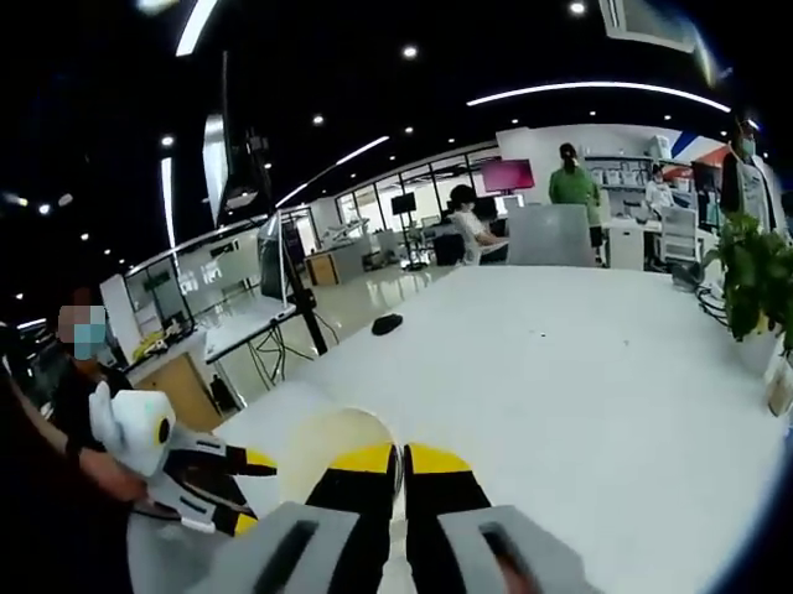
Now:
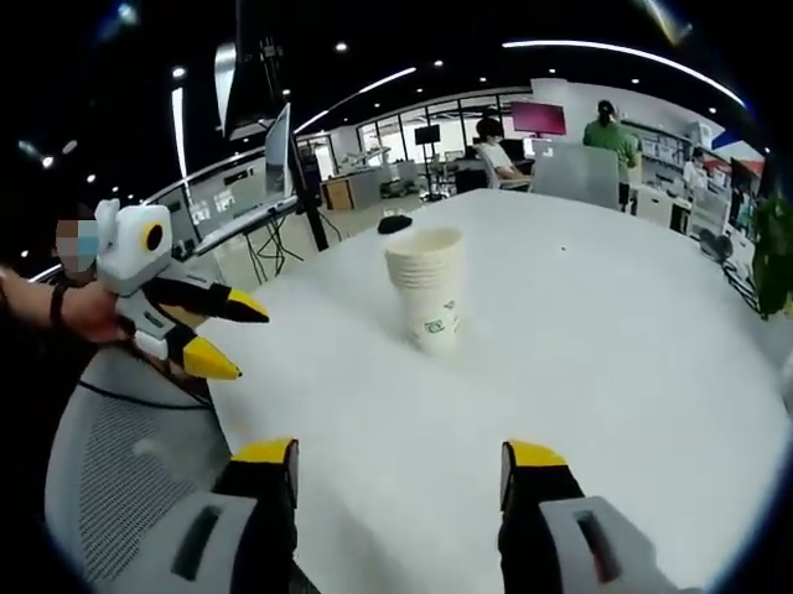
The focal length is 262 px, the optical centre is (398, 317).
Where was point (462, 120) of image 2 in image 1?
[435, 183]
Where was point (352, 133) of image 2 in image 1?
[331, 204]
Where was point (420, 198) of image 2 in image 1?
[402, 269]
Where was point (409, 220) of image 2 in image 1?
[400, 319]
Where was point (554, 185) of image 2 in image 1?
[530, 250]
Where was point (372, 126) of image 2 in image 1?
[349, 197]
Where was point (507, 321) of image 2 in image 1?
[496, 425]
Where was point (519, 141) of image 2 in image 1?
[491, 199]
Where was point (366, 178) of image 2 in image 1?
[347, 252]
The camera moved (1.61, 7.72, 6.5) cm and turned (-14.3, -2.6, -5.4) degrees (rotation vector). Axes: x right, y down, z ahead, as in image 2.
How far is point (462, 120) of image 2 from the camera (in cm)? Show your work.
Match in image 1: (435, 183)
Lens distortion: too large to triangulate
Depth by eye: about 380.5 cm
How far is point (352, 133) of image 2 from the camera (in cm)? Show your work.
Match in image 1: (331, 204)
Lens distortion: too large to triangulate
Depth by eye: about 474.1 cm
